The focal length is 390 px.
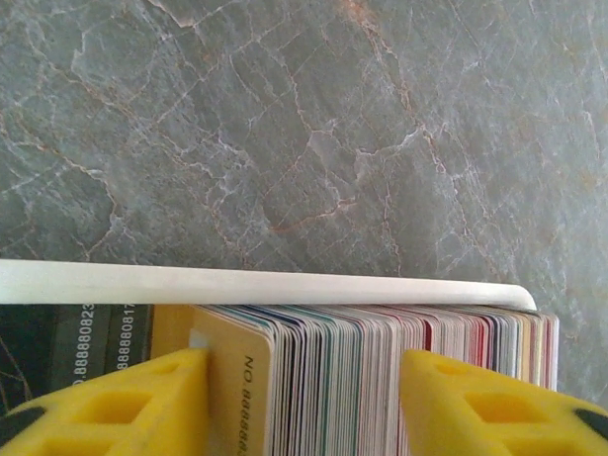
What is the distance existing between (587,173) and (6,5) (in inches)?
12.95

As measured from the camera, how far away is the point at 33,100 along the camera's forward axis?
0.358 feet

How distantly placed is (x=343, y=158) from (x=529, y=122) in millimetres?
143

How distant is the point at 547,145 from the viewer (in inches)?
9.56

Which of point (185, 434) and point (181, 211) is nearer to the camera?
point (185, 434)

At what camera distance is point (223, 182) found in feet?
0.45

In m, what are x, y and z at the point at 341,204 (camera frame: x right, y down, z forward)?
(0.016, -0.010, 0.163)

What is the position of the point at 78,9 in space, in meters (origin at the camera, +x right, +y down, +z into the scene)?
(-0.067, -0.065, 0.114)

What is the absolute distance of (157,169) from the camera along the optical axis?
12.6 centimetres

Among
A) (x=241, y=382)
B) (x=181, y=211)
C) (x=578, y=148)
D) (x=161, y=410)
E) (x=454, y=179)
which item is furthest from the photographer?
(x=578, y=148)

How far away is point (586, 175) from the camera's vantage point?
26.9 centimetres

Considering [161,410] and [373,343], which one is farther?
[373,343]

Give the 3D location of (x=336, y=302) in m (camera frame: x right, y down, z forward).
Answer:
(0.010, 0.022, 0.113)

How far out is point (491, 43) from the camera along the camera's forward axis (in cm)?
21.2

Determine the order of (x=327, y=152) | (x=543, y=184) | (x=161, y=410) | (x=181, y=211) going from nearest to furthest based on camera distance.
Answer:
1. (x=161, y=410)
2. (x=181, y=211)
3. (x=327, y=152)
4. (x=543, y=184)

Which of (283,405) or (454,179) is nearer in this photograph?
(283,405)

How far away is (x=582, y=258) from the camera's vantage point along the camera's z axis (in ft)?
0.88

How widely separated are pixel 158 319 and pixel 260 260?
43mm

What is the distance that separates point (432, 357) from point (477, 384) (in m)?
0.01

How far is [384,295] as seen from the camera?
12.1 centimetres

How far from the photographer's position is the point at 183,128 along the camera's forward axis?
130 millimetres

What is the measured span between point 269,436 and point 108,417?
32mm

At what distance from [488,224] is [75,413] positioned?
20.8cm
